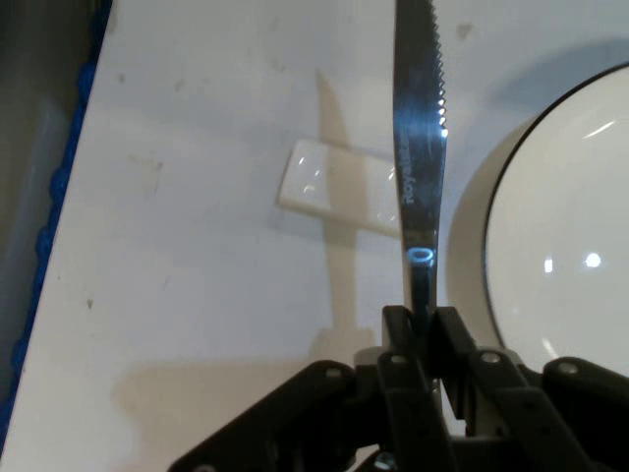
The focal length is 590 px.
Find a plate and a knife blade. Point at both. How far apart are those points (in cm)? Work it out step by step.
Plate: at (557, 220), depth ≈ 27.2 cm
Knife blade: at (420, 133), depth ≈ 15.9 cm
Gap in the image plane ≈ 8.5 cm
Depth gap = 27.2 - 15.9 = 11.3 cm
Distance = √(gap in the image plane² + depth gap²) = √(8.5² + 11.3²) = 14.1 cm
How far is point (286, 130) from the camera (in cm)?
29.7
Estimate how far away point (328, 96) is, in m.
0.298
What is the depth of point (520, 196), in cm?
26.4
